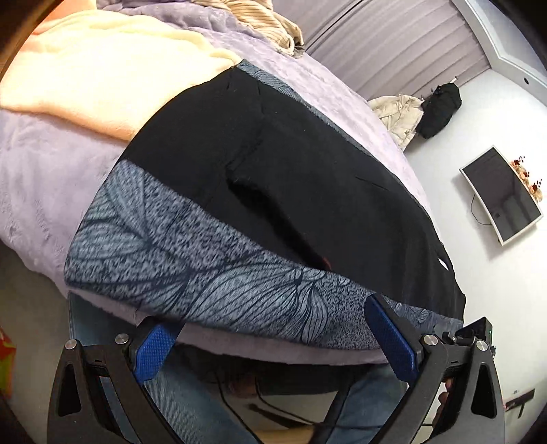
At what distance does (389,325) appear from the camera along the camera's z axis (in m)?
0.078

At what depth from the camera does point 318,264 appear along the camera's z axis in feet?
0.430

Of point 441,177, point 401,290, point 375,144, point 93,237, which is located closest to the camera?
point 93,237

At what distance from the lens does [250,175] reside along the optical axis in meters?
0.122

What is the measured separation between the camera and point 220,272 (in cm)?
8.6

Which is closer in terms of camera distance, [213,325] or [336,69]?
[213,325]

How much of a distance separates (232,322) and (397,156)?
87.0 centimetres

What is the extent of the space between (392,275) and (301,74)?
55.0cm

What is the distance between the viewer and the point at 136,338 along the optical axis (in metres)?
0.063

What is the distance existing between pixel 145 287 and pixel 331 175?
0.574 feet

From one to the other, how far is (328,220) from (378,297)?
0.070 m

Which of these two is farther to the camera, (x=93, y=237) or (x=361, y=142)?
(x=361, y=142)

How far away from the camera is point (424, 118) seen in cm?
138.9

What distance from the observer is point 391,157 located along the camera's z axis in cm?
59.2

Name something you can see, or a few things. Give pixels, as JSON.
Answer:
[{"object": "grey leaf-print band", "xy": [191, 259]}, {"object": "bed", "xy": [37, 178]}]

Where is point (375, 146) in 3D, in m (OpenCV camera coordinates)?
(0.287, -0.249, 0.522)

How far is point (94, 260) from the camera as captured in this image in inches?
2.17

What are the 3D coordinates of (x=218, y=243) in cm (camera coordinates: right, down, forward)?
(-2.5, 0.5, 9.0)
